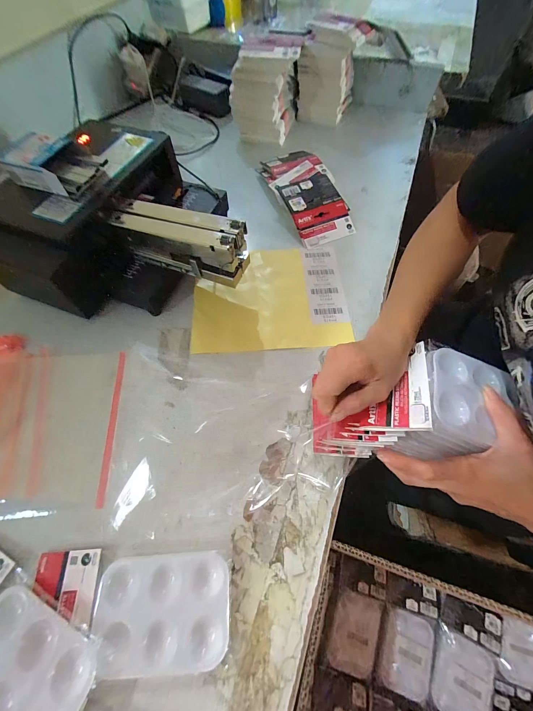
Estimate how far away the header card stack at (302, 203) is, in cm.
52.9
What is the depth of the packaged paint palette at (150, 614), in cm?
25.6
